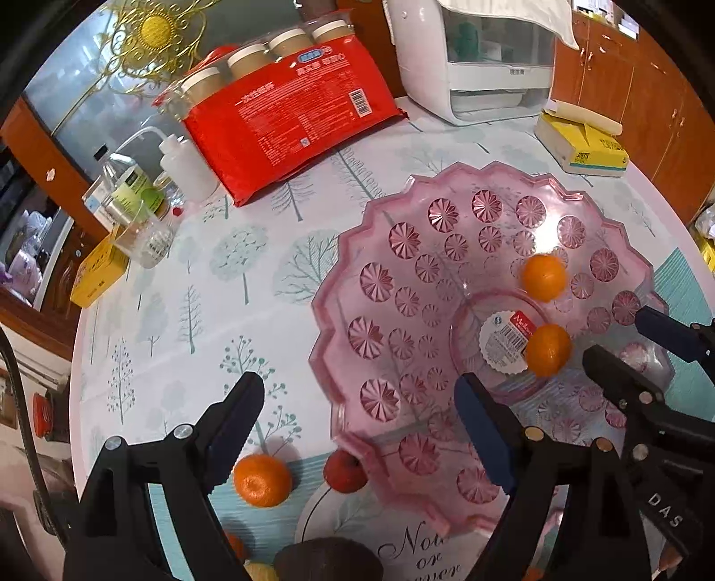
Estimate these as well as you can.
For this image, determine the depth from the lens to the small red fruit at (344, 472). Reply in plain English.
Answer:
About 15.9 cm from the camera.
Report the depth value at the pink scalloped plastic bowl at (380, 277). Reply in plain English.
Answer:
Depth: 20.0 cm.
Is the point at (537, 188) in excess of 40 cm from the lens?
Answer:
No.
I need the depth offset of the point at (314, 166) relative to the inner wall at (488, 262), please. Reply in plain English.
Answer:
It's 13.1 cm deeper.
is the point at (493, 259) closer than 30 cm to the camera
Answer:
Yes.
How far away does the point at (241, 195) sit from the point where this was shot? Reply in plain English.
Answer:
Its depth is about 32.3 cm.
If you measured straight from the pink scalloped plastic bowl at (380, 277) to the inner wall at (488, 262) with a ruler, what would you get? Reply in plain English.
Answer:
Around 10.3 cm.
